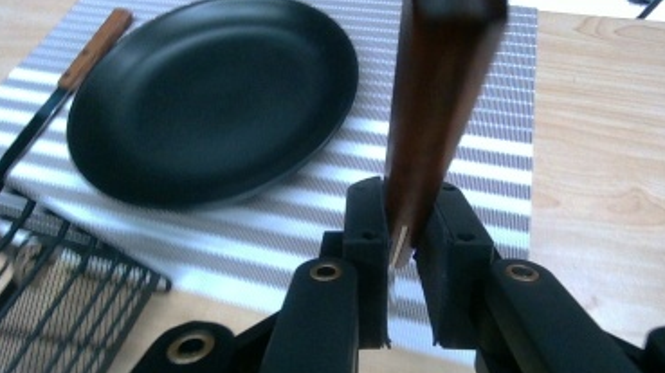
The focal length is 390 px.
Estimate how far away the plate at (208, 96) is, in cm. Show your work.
Physical span ≈ 21.2 cm
Edges: (77, 165), (346, 36)
Apparent span = √((346 − 77)² + (165 − 36)²) = 298 px
Depth = focal length × physical span / apparent span = 390 × 21.2 / 298 = 27.7 cm
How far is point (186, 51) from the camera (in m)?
0.328
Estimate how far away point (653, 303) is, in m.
0.211
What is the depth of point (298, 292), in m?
0.066
